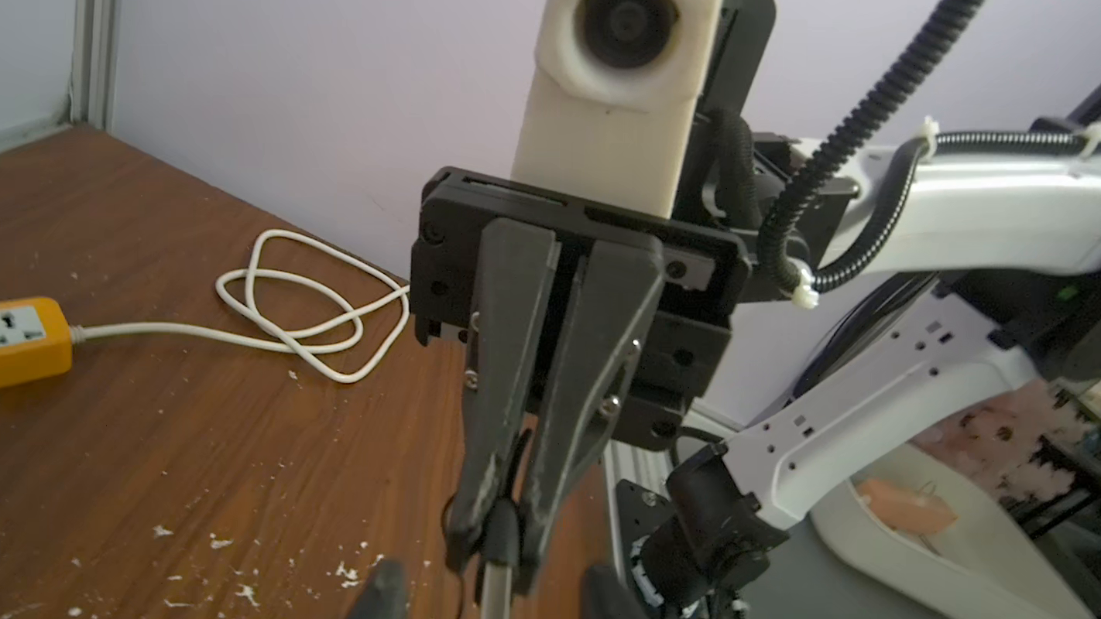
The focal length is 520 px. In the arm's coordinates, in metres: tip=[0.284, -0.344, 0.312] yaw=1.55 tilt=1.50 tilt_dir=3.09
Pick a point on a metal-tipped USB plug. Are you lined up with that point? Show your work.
Metal-tipped USB plug: pixel (495, 613)
Spot straight below the gripper: (487, 572)
Error right in the image ≈ 0.002 m
Error up in the image ≈ -0.006 m
Image right, in the arm's axes = (cos(yaw), sin(yaw)) = (cos(1.55), sin(1.55)) = (0.021, 1.000)
Image up, in the arm's axes = (-sin(yaw), cos(yaw)) = (-1.000, 0.021)
Move = error right × image right + error up × image up = 0.002 × (0.021, 1.000) + (-0.006) × (-1.000, 0.021) = (0.006, 0.002) m
Goal = tip + move = (0.284, -0.344) + (0.006, 0.002) = (0.290, -0.342) m
Distance to move = √(0.006² + 0.002²) = 0.006 m
Lined up (within 0.02 m)? 0.006 < 0.02, so yes
